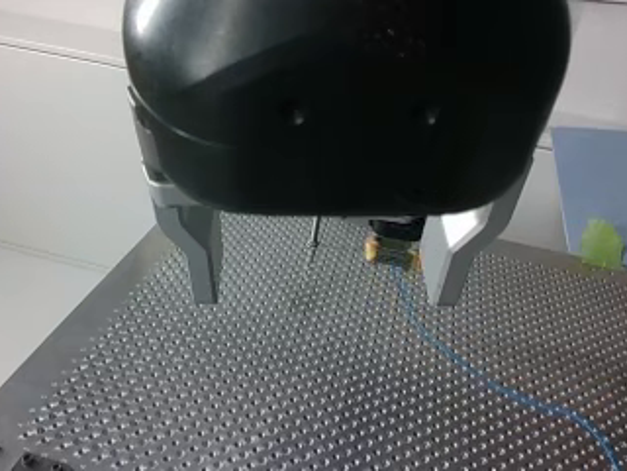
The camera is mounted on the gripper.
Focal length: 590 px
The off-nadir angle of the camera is 60°.
